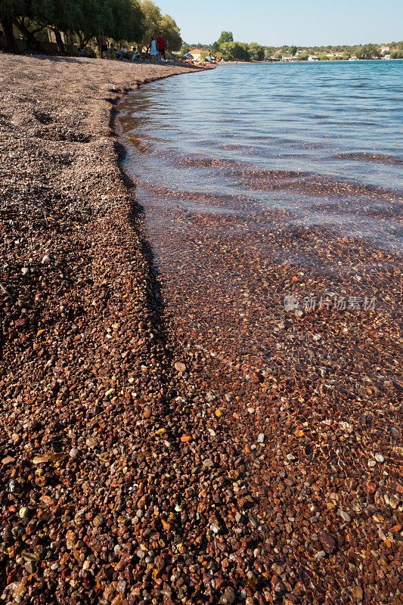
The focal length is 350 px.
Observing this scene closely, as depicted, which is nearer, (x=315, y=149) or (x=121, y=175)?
(x=121, y=175)

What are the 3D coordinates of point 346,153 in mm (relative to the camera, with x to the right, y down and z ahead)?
(3945, -4038, 9445)

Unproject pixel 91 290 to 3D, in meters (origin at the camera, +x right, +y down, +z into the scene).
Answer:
(-1.27, -0.14, 4.00)

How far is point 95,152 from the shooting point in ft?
28.0

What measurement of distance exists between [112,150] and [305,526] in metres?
9.09

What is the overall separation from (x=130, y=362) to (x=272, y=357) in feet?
4.55

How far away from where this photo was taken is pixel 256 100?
69.9ft

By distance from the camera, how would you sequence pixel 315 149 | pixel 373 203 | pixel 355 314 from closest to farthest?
1. pixel 355 314
2. pixel 373 203
3. pixel 315 149

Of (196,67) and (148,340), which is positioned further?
(196,67)

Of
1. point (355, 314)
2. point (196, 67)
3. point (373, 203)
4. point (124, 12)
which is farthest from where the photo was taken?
point (196, 67)

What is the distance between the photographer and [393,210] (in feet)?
21.0

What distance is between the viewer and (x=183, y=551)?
79.8 inches

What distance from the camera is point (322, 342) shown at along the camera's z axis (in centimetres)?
365

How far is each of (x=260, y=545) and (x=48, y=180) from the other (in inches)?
258

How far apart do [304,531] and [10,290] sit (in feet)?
11.4

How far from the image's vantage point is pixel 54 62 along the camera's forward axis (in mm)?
24594

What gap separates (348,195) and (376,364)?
476 centimetres

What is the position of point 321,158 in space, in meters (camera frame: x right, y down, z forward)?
(3.14, -3.77, 9.09)

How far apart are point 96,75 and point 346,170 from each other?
20.6 m

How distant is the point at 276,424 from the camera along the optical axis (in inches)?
112

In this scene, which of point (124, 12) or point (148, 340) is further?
point (124, 12)

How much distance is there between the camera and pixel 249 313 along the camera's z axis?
13.2 feet

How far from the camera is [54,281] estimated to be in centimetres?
399
